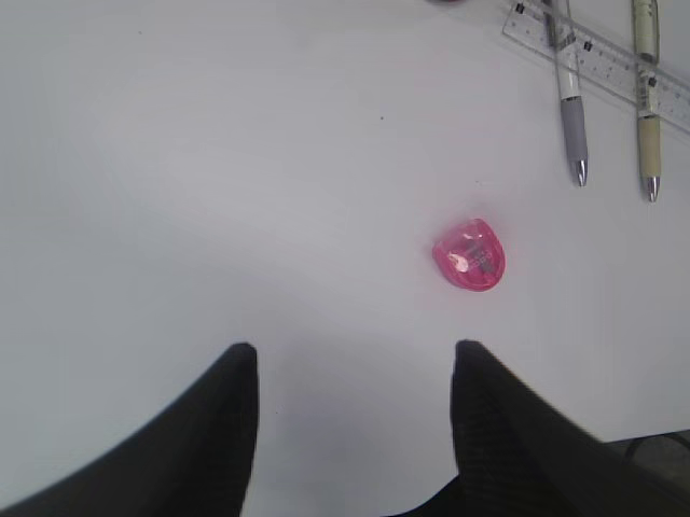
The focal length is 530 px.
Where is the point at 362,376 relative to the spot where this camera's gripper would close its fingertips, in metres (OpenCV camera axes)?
(0.008, 0.050, 0.200)

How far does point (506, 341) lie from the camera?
338 millimetres

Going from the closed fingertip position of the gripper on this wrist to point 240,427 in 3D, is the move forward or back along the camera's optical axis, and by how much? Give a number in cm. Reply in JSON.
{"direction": "back", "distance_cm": 1.7}

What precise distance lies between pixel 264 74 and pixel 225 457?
0.254 m

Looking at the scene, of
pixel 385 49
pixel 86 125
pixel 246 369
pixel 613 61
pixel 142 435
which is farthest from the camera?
pixel 613 61

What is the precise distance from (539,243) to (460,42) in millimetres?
136

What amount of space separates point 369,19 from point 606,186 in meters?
0.186

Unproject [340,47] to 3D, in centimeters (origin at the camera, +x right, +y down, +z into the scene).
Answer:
(-0.4, -11.4, 31.5)

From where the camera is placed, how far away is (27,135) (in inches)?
11.24

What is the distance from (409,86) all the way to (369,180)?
62 mm

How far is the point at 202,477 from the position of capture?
81 mm

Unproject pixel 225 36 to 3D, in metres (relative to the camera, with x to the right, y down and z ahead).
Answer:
(-0.068, -0.117, 0.303)

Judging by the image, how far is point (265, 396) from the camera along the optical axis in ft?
1.019

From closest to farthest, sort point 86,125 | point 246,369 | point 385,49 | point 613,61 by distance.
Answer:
point 246,369, point 86,125, point 385,49, point 613,61

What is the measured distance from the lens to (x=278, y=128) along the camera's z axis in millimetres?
309

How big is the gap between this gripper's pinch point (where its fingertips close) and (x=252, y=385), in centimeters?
2.3

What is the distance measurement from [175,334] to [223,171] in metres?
0.096

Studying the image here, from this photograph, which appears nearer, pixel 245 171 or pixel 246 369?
pixel 246 369

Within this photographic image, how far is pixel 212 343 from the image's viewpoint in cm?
30.4

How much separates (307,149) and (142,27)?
11.1cm

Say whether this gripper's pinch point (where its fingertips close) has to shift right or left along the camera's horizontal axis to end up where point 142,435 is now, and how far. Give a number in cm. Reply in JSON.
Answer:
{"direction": "left", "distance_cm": 3.3}

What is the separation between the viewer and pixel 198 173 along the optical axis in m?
0.302

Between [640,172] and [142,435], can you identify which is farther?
[640,172]

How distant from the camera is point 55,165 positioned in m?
0.288

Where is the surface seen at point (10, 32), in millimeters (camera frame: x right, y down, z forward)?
(-178, -111, 283)

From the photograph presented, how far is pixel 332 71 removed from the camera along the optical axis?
1.033 ft

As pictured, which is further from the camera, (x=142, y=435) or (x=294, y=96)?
(x=294, y=96)
